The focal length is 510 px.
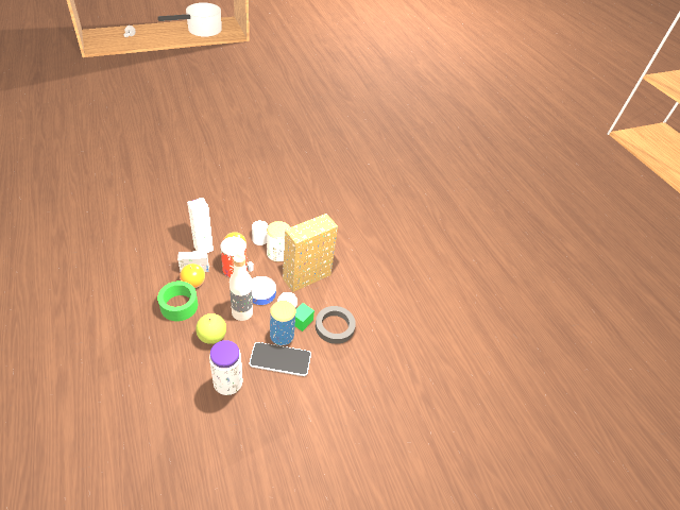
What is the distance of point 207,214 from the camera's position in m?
1.44

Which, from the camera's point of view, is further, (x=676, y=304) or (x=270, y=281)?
(x=676, y=304)

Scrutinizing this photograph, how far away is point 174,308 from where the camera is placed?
1.35 meters

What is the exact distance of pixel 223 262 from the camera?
1.46m

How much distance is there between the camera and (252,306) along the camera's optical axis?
139.6 centimetres

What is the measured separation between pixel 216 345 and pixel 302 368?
253 mm

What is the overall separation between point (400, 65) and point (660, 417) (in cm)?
182.0

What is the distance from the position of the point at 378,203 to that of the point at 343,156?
0.28 meters

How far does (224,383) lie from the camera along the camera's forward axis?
1200mm

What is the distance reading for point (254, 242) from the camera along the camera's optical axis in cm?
159.9

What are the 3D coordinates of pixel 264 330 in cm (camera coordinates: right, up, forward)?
(-21.0, -21.0, 139.1)

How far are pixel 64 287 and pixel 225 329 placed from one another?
0.51m

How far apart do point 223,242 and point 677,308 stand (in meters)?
1.38

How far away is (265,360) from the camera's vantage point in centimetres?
132.0

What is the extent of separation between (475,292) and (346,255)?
40.5cm

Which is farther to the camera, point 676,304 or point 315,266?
point 676,304

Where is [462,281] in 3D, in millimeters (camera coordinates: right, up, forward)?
(375, -80, 1595)

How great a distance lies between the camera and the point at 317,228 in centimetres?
138.0

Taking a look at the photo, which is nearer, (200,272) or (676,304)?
(200,272)

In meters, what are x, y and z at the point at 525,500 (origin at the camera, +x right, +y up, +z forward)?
(0.414, -0.552, 1.174)

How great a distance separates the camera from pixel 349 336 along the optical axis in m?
1.39
